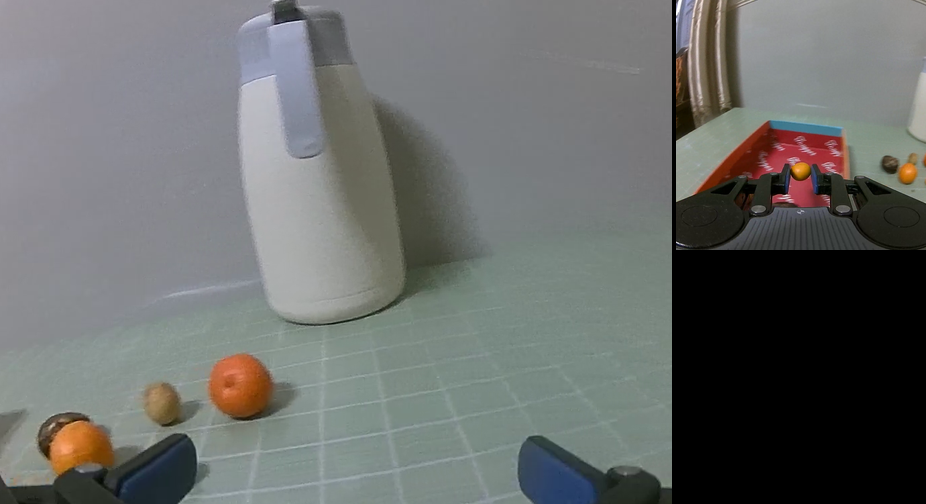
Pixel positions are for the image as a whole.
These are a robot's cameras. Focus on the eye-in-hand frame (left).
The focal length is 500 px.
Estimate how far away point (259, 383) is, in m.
0.281
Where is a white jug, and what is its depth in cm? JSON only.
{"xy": [321, 202], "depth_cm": 36.4}
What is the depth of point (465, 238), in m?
0.509
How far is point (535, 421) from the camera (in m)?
0.240
